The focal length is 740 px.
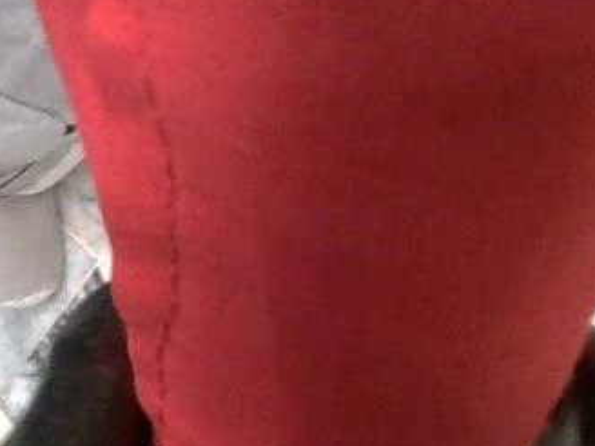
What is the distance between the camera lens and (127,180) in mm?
59

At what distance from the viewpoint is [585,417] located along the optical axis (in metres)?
0.073

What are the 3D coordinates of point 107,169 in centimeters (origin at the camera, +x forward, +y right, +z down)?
(6.0, -1.5, -0.4)

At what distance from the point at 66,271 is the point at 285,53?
27.08 inches

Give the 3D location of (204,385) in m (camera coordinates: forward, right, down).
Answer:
(0.061, -0.008, 0.014)

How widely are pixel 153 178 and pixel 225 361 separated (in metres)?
0.016

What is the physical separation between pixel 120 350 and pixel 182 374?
11 millimetres

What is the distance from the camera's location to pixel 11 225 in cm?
64.1

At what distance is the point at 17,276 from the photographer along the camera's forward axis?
667 millimetres

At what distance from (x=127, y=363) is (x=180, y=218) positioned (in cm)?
1.9

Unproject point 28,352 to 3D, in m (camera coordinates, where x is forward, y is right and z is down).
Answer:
(0.721, -0.269, 0.130)

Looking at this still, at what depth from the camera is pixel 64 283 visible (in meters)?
0.707

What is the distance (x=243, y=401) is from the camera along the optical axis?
60 millimetres

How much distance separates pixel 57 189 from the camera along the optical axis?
0.687m

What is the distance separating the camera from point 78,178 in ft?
2.253

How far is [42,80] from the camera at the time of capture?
0.506 meters

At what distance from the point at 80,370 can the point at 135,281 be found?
14mm

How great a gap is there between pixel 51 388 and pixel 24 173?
0.552 metres
